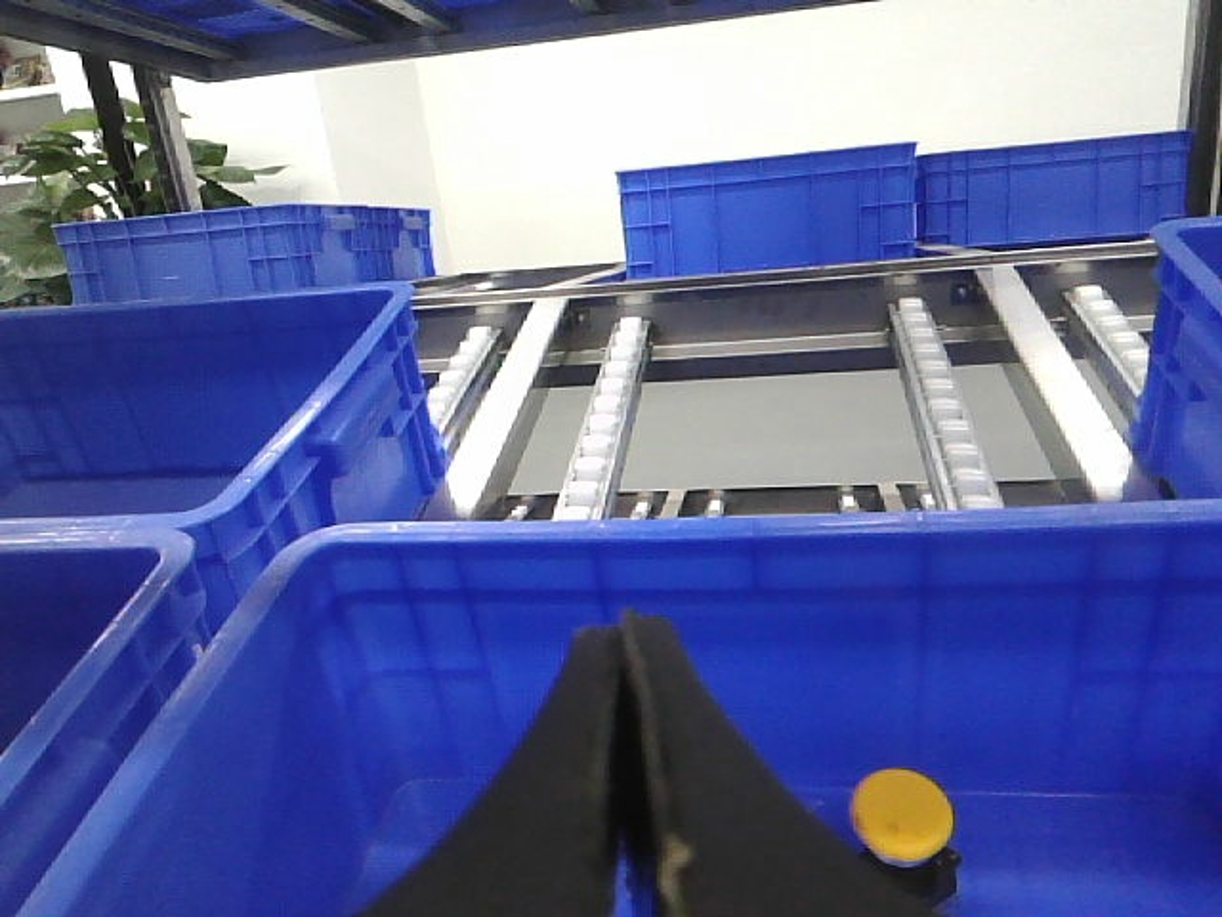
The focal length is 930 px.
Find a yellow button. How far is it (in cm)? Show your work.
Location: (902, 810)
Edge pixels: (869, 848), (935, 782)
Span in the image = √((935 − 869)² + (848 − 782)²) = 93 px
Physical span ≈ 3.7 cm
Depth = focal length × physical span ÷ span in the image = 930 × 3.7 ÷ 93 = 37.0 cm
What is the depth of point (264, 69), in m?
1.866
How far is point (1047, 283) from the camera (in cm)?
93.6
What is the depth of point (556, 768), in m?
0.081
